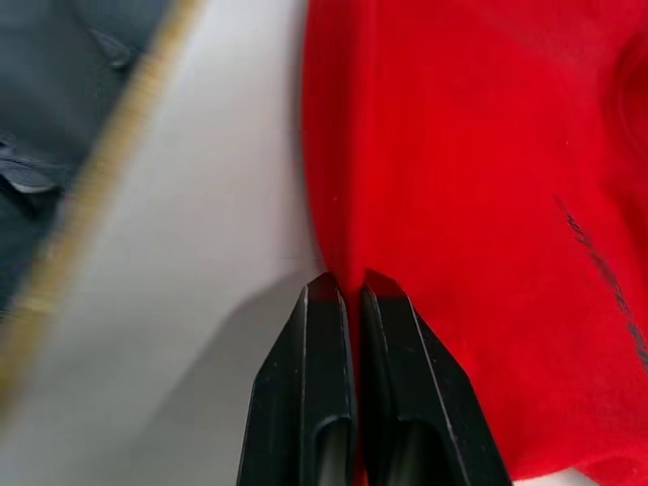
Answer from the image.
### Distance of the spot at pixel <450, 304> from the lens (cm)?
10.6 cm

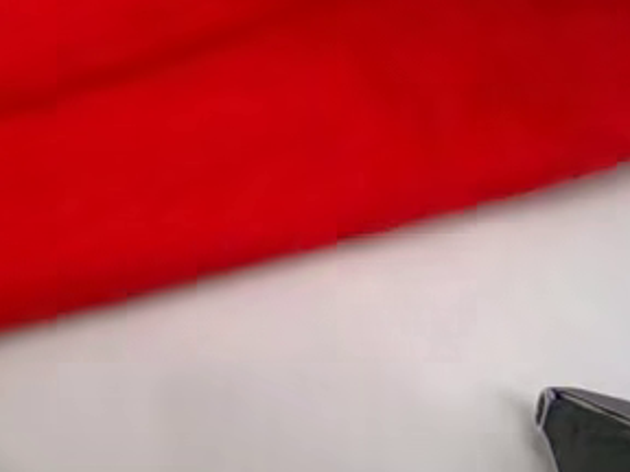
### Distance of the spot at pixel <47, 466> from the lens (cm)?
11.4 cm

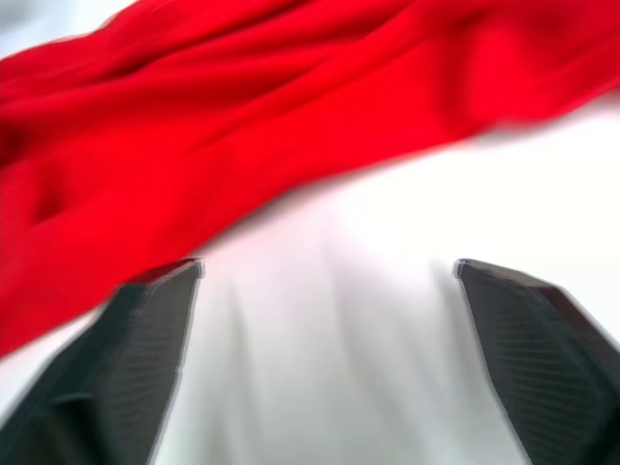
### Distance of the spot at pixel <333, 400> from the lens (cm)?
11.6 cm

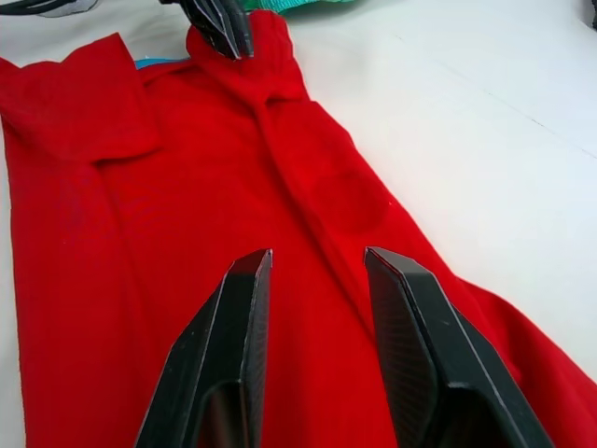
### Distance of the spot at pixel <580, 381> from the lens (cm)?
14.7 cm

